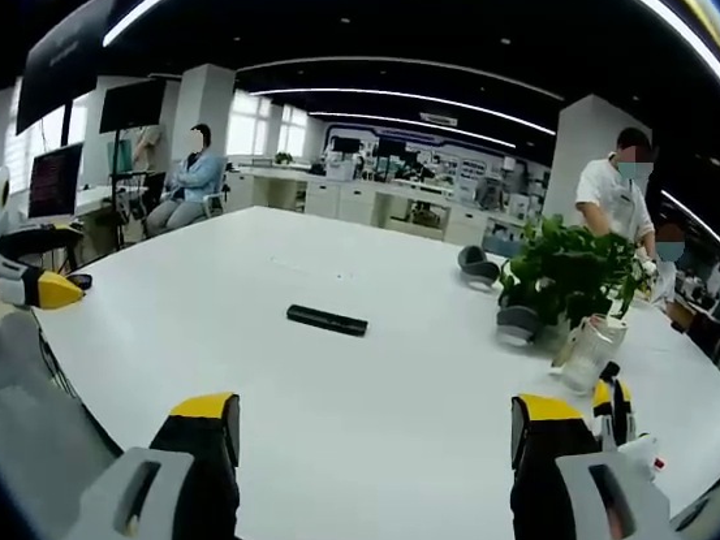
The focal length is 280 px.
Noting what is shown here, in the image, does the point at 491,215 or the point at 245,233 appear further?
the point at 491,215

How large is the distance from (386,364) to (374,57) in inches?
137.44

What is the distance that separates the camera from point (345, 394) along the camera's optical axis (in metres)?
0.347

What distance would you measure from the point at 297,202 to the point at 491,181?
96.67 inches

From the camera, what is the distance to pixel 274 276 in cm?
64.6

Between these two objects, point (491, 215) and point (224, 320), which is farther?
point (491, 215)

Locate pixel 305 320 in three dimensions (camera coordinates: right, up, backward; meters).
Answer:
(-0.100, -0.092, -0.490)

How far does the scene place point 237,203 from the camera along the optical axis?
284.5 centimetres

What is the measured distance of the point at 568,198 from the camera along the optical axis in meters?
1.931

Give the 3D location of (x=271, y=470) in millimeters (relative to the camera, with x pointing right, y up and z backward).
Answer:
(-98, -211, -223)

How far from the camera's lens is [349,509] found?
19.4 cm

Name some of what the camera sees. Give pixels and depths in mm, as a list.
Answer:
- white table (392, 404): 339 mm
- black remote control (327, 319): 493 mm

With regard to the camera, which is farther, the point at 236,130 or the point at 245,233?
the point at 236,130

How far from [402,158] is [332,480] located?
185.93 inches

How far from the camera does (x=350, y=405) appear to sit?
33.1 centimetres

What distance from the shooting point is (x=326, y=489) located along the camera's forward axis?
21.3 cm

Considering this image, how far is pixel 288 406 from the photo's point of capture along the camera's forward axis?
313mm

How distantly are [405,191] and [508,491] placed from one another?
274.1 cm
